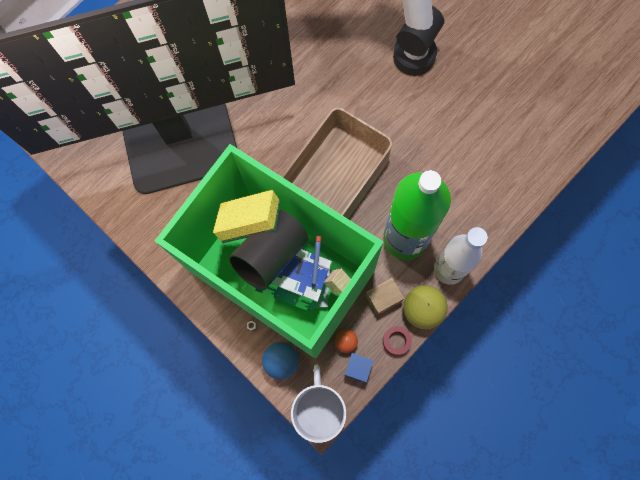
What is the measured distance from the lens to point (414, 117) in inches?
47.78

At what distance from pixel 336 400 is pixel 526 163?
59.9 cm

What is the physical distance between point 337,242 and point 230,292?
0.806ft

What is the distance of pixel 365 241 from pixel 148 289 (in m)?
1.004

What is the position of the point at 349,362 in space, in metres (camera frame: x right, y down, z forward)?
(0.053, 0.218, 1.047)

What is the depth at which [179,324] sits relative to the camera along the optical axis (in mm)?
1717

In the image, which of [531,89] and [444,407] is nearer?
[531,89]

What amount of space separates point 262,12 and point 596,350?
1344 millimetres

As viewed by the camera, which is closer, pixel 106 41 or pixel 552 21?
pixel 106 41

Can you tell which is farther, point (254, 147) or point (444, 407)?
point (444, 407)

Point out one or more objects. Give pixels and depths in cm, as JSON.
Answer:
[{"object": "block", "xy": [359, 367], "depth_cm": 104.4}, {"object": "sponge", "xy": [247, 216], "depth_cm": 94.6}]

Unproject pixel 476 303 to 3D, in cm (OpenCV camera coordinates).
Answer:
(45.6, 18.5, 171.1)

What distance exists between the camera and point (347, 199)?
3.829 feet

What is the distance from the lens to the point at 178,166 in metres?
1.188

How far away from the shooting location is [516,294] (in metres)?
1.715

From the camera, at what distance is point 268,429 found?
5.359 feet

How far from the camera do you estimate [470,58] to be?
1246 mm

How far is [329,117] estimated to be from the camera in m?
1.141
